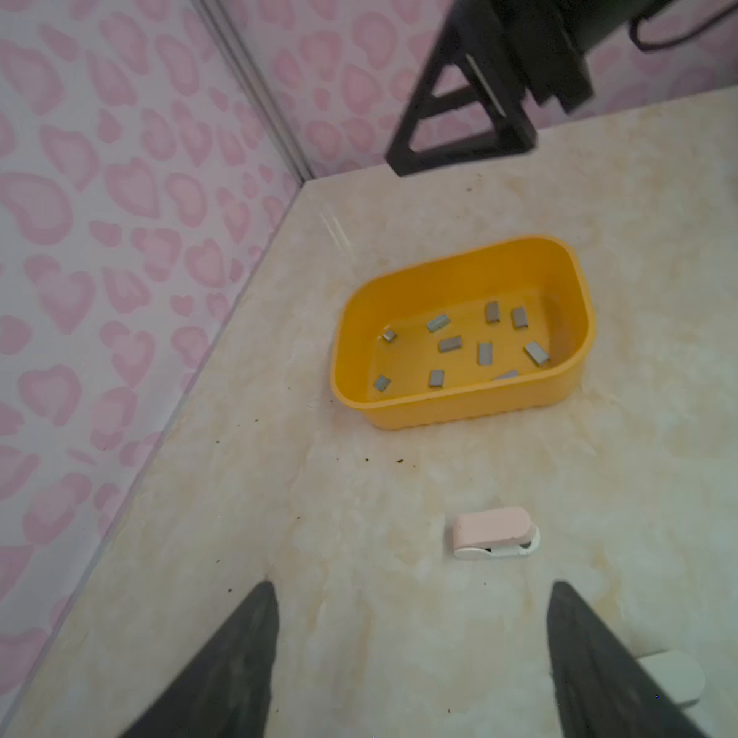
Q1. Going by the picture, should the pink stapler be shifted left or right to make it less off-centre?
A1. left

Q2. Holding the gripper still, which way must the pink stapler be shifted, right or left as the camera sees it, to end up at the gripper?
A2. left

